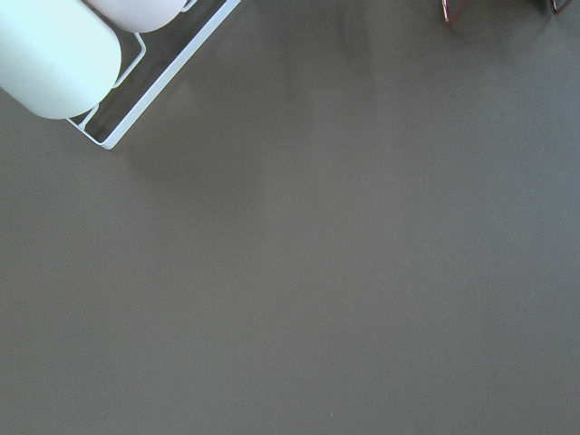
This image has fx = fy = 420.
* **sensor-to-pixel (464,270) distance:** 12.8 in
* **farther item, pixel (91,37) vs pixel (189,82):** pixel (189,82)
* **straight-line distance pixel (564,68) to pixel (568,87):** 0.7 in
